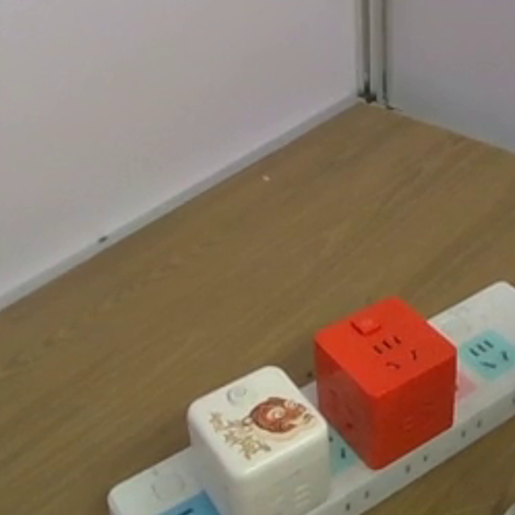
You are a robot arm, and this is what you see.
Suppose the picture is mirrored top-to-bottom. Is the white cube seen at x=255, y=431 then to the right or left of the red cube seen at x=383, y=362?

left

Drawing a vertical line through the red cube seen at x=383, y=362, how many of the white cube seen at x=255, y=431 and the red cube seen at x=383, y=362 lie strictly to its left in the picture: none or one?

one

